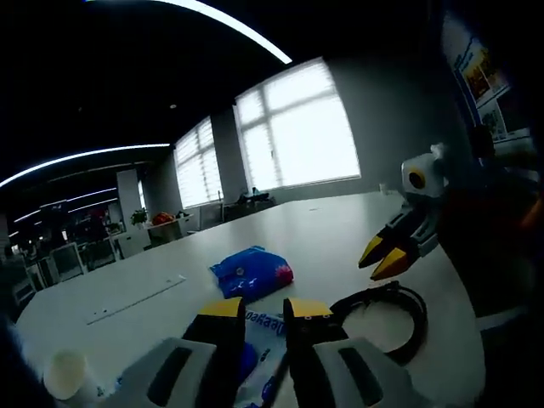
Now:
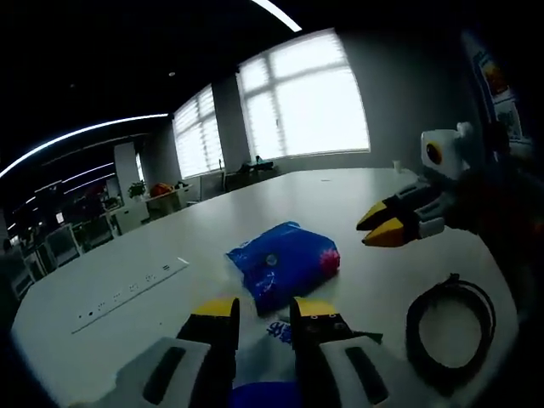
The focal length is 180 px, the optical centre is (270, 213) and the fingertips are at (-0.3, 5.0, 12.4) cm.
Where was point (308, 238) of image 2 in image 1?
[266, 257]
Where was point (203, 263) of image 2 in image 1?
[196, 278]
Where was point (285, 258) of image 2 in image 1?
[249, 270]
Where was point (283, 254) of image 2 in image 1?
[248, 267]
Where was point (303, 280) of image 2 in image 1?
[263, 287]
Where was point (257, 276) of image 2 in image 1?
[227, 282]
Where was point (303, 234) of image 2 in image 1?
[262, 254]
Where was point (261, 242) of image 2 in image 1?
[233, 259]
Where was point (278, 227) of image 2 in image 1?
[248, 249]
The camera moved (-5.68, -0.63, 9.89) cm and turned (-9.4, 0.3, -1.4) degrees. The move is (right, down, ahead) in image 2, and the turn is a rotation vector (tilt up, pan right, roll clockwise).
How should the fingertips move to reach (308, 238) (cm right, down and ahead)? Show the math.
Same point in image 1: (266, 257)
Lens distortion: small
Without the rotation = (266, 257) rotated by (9.4, -0.3, 1.4) degrees = (264, 227)
Shift in x = 264 - 308 = -44 px
Pixels from centre = 264 - 270 = -6 px
Depth = (focal length * move right - pixels from centre * move ahead) / shift = (180 * (-5.68) - (-6) * 9.89) / (-44) = (-1022.4 - (-59.34)) / (-44) = -963.06 / (-44) = 21.9 cm
Right of the camera: about 4.8 cm
Down from the camera: about 3.1 cm
From the fingertips = (right, down, depth) - fingertips = (4.8, 3.1, 21.9) - (-0.3, 5.0, 12.4) = (5.1, -1.9, 9.5) cm
Between the fingers? no
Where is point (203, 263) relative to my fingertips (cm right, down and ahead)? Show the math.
Same point in image 1: (196, 278)
Lens distortion: too large to triangulate
Depth: about 31.6 cm
Right of the camera: about -12.7 cm
Down from the camera: about 9.6 cm
From the fingertips = (right, down, depth) - fingertips = (-12.7, 9.6, 31.6) - (-0.3, 5.0, 12.4) = (-12.4, 4.6, 19.2) cm
Between the fingers? no
